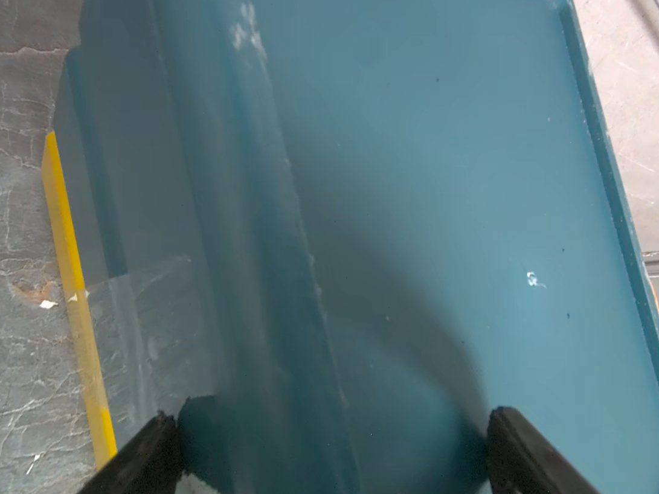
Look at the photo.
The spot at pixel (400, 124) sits 95 mm from the camera.
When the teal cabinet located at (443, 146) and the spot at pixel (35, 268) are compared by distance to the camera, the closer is the teal cabinet located at (443, 146).
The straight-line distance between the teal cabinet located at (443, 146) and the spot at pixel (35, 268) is 233 mm.
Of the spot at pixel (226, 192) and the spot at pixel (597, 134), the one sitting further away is the spot at pixel (597, 134).
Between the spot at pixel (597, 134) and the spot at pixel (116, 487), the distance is 194 mm.
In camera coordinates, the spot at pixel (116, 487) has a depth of 75 mm.
